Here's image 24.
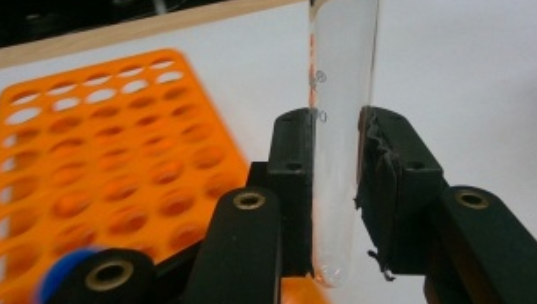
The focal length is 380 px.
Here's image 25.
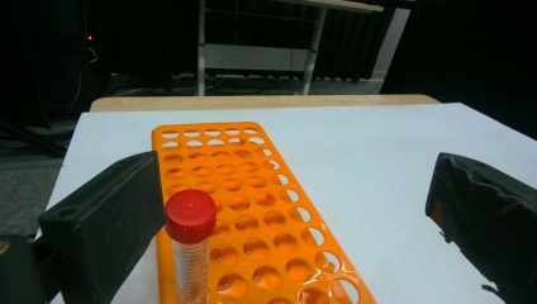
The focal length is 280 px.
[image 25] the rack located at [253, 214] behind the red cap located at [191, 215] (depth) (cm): 10.5
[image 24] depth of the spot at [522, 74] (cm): 32.7
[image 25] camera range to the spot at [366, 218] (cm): 29.8
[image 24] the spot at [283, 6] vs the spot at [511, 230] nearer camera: spot at [511, 230]
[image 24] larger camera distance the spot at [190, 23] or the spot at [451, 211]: spot at [190, 23]
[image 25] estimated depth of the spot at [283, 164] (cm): 27.8
